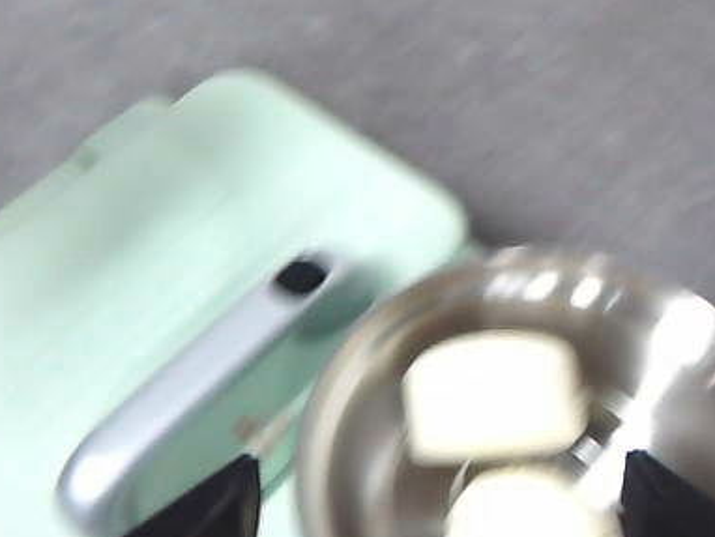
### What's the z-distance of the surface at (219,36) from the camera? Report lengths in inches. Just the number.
22

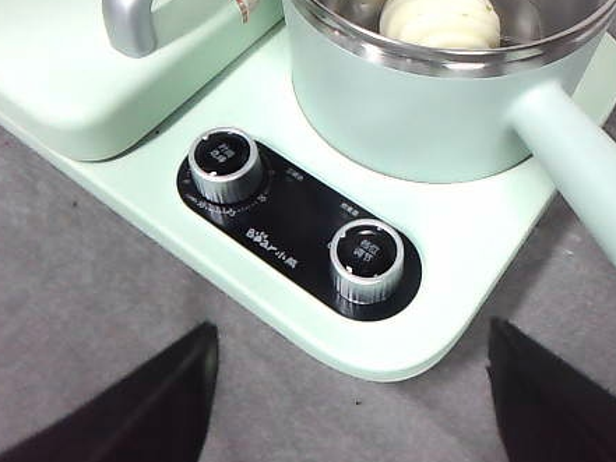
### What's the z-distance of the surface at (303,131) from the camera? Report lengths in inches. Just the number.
13

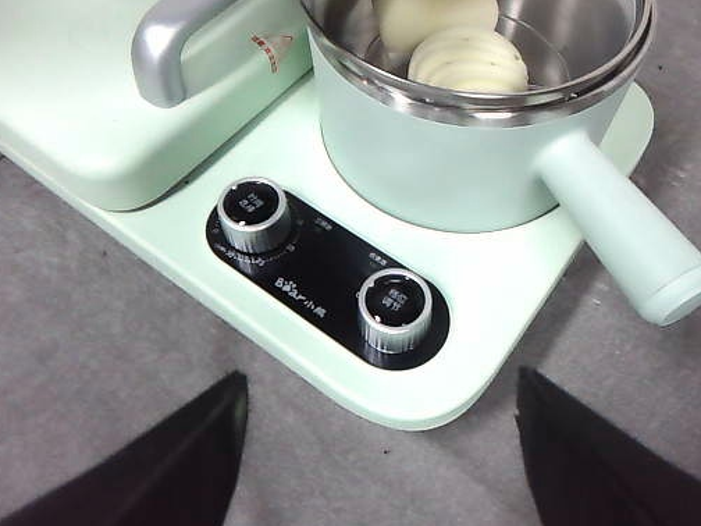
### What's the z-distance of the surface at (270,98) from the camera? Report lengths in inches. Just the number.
14

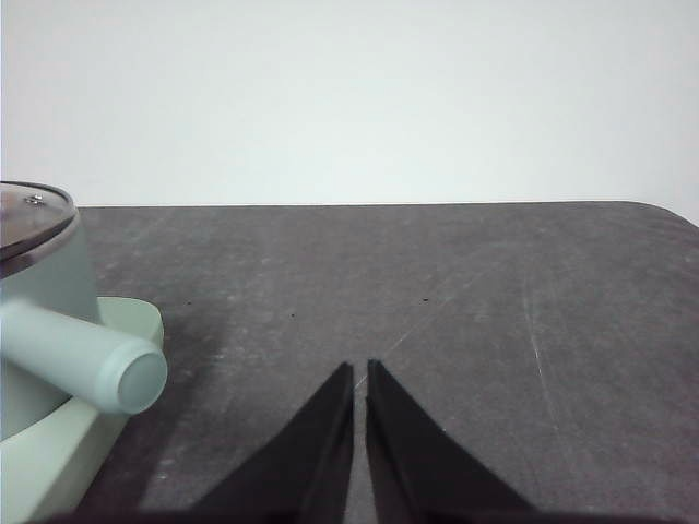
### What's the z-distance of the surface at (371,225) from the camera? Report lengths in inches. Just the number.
26

